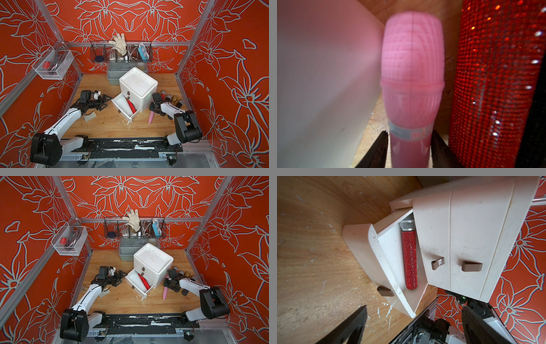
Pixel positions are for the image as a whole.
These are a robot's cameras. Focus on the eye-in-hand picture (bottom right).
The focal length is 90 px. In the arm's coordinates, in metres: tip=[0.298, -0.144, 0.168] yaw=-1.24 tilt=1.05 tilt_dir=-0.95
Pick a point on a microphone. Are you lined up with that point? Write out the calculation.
Microphone: at (409, 258)
Spot straight below the gripper: (341, 277)
Gap right in the image ≈ 0.159 m
Gap up in the image ≈ 0.005 m
Image right, in the arm's axes = (cos(yaw), sin(yaw)) = (cos(-1.24), sin(-1.24)) = (0.325, -0.946)
Image up, in the arm's axes = (-sin(yaw), cos(yaw)) = (0.946, 0.325)
Move = gap right · image right + gap up · image up = 0.159 · (0.325, -0.946) + 0.005 · (0.946, 0.325) = (0.056, -0.149) m
Goal = tip + move = (0.298, -0.144) + (0.056, -0.149) = (0.354, -0.293) m
Distance to move = √(0.056² + (-0.149)²) = 0.159 m
Lined up (within 0.02 m)? 0.159 ≥ 0.02, so no
